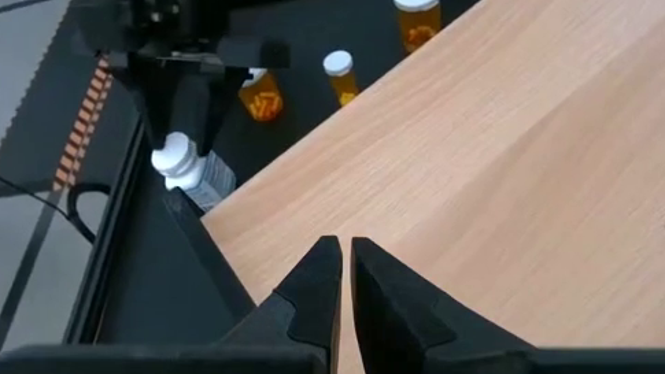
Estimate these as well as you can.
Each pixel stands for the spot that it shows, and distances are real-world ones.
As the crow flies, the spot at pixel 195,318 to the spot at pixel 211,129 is 16.8cm.
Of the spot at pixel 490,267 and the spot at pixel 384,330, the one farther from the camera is the spot at pixel 490,267.
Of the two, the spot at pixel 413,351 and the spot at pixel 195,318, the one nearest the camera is the spot at pixel 413,351.
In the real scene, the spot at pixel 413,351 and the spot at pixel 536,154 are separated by 19.0cm, point to point.
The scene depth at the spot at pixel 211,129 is 36.2cm.
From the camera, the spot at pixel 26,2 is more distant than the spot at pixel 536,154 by 235.7cm.
